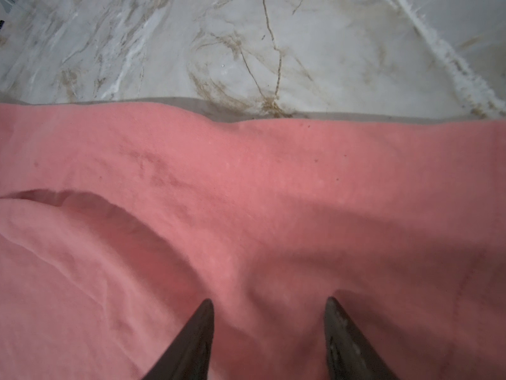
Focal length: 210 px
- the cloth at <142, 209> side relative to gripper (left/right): Left
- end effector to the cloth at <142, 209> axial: 6.7 centimetres
